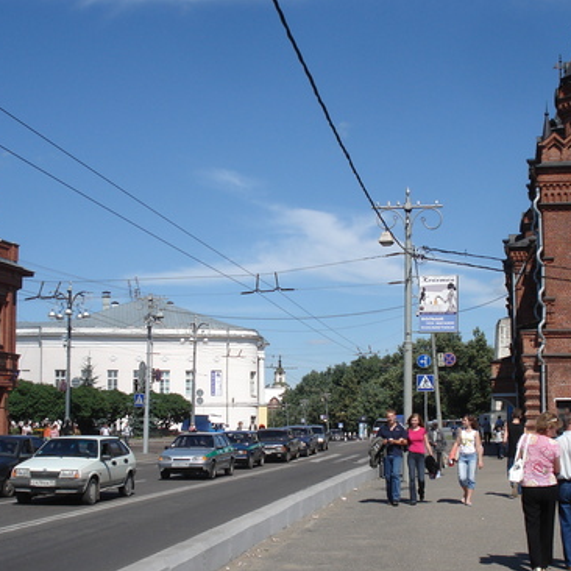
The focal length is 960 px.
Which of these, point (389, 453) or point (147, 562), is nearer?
point (147, 562)

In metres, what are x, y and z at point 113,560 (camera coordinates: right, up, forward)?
(-2.09, -3.34, 11.60)

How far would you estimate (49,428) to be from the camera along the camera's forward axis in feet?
160

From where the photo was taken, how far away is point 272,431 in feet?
152

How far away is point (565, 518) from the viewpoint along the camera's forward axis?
1040 cm

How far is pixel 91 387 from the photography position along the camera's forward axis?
73.5 m

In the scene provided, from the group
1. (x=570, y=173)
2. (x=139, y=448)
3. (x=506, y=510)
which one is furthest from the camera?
(x=139, y=448)

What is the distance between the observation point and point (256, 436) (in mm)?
43843

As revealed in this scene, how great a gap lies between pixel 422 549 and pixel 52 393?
182 feet

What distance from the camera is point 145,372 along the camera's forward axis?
49.3 m

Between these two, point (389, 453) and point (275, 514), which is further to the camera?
point (389, 453)

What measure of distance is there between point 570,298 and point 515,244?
34.9 feet

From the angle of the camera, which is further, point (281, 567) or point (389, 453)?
point (389, 453)

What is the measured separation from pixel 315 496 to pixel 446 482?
37.4ft

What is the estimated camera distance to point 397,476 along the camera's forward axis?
61.1 ft

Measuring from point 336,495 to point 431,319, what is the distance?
9.62 metres

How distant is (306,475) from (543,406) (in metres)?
11.1

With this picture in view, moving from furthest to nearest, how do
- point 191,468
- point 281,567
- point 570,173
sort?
point 570,173 → point 191,468 → point 281,567

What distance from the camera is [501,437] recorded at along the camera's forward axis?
4314cm

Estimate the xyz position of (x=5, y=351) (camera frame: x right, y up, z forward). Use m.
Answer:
(-15.02, -3.58, 52.14)

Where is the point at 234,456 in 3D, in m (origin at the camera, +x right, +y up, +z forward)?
(-2.01, -6.76, 37.93)

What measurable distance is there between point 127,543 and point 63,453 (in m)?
8.44

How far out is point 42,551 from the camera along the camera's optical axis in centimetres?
1257
